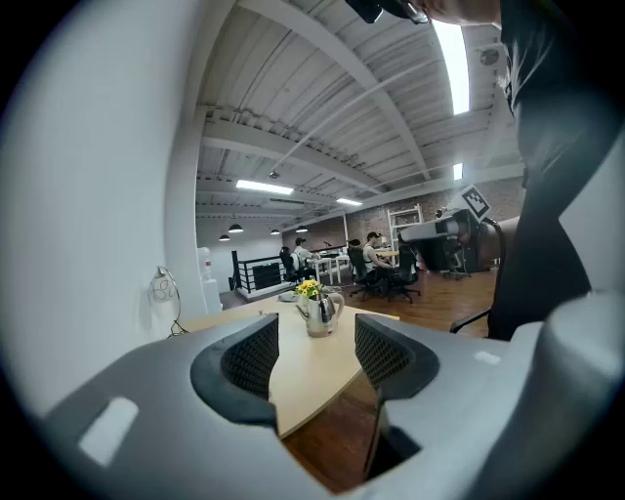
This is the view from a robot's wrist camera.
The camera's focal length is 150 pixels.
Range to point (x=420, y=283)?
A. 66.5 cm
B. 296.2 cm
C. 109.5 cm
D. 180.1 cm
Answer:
B
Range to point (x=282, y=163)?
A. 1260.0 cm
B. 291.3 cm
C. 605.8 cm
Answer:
B
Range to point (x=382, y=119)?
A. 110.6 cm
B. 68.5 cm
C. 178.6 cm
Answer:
C
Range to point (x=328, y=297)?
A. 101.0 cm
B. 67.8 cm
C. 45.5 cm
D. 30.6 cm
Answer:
B
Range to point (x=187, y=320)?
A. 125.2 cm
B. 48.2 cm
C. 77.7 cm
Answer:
C
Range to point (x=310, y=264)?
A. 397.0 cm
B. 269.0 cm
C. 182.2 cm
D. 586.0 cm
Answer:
A
